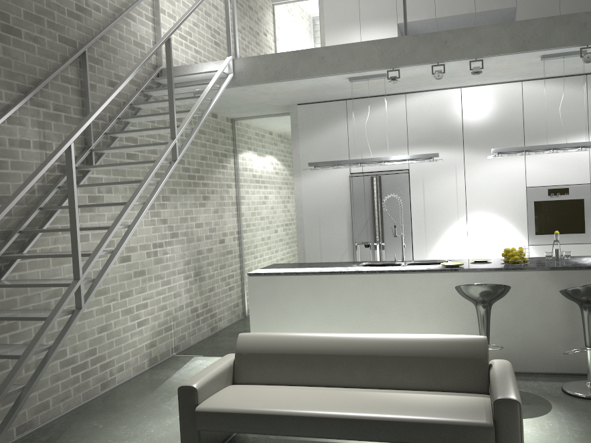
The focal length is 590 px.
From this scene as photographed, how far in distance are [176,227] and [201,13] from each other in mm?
3020

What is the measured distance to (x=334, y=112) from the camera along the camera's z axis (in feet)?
25.5

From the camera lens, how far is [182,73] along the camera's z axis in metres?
6.71

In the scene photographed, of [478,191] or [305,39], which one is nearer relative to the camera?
[478,191]

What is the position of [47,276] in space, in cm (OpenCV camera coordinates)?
(-204, 45, 486)

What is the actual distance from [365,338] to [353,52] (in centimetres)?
325

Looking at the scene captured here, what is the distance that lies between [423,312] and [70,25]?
4.18 meters

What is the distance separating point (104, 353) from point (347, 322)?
2.34 meters

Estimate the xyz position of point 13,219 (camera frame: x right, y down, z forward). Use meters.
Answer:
(-2.16, -0.02, 4.53)

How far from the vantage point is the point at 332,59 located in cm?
622

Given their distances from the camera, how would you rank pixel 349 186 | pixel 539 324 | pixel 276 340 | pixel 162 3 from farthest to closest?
pixel 349 186 > pixel 162 3 > pixel 539 324 > pixel 276 340

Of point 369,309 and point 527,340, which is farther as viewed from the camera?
point 369,309

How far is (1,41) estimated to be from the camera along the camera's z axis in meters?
4.49

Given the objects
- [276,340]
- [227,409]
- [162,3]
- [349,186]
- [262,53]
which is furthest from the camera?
[262,53]

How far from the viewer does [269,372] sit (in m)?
4.27

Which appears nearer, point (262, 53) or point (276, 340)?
point (276, 340)

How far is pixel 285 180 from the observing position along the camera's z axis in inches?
341

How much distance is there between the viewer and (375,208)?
7605mm

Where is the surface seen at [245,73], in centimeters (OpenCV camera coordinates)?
(-55, -162, 650)

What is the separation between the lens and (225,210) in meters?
8.49

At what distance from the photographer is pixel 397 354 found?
4.05 m

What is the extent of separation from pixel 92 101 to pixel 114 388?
2.73m

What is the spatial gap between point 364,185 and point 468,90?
1.72 m
